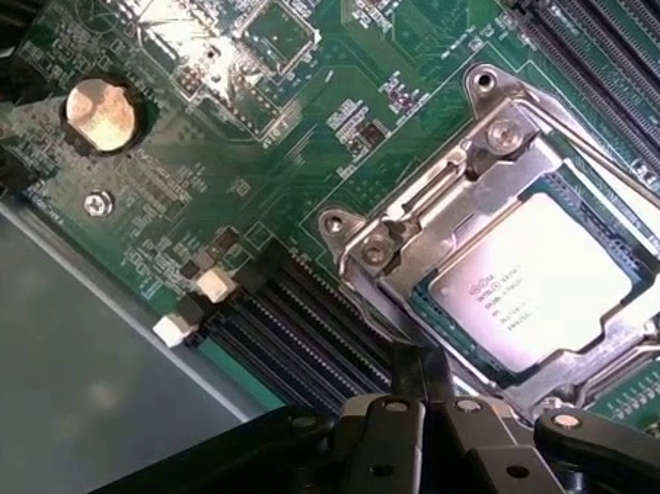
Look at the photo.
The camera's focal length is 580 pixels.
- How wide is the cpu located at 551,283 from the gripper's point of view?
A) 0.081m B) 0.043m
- B
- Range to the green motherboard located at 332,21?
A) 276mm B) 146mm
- B
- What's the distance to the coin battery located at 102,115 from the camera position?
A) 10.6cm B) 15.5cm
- B
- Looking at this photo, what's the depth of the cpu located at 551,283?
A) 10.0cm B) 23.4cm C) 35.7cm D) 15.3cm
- D
